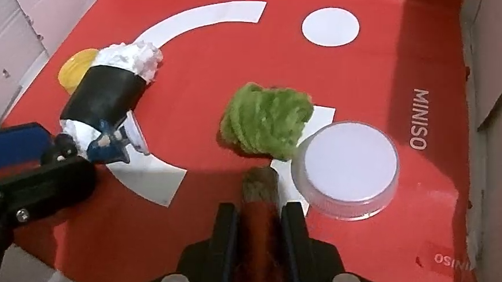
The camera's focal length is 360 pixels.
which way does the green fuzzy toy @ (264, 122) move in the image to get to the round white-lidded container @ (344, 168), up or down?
down
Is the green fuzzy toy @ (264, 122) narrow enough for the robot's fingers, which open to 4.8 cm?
Yep
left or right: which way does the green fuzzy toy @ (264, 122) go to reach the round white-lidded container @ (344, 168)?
right
